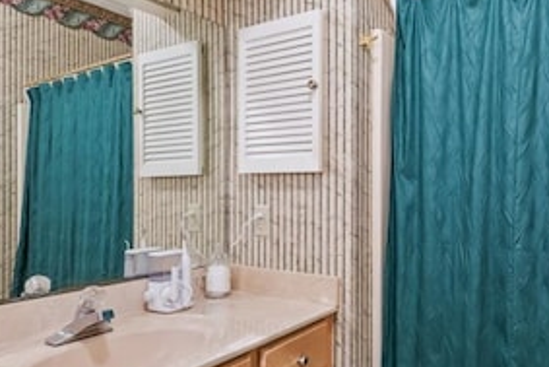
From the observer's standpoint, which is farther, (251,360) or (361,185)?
(361,185)

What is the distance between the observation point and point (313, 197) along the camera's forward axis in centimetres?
158

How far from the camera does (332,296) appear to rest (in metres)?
1.52

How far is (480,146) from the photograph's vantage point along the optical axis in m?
1.38

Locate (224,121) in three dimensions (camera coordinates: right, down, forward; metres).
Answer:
(-0.17, -0.24, 1.81)

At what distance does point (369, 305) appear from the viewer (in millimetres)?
1589

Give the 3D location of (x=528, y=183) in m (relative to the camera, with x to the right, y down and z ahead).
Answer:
(0.80, 0.00, 1.29)

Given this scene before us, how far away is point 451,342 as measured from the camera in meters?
1.42

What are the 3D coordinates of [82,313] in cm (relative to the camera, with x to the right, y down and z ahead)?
(-48, 35, 131)

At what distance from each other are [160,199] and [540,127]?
130 centimetres

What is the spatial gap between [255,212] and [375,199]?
46cm

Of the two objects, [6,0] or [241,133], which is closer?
[6,0]

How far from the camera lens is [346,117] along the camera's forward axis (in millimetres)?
1503

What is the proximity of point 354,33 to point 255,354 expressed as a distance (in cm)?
104

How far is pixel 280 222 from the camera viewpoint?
1670mm

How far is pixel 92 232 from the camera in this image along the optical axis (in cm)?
152

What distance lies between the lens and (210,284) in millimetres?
1658

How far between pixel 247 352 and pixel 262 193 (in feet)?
2.17

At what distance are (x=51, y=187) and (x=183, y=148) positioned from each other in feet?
1.48

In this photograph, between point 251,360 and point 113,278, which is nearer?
point 251,360

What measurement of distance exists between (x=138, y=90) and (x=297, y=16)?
597mm
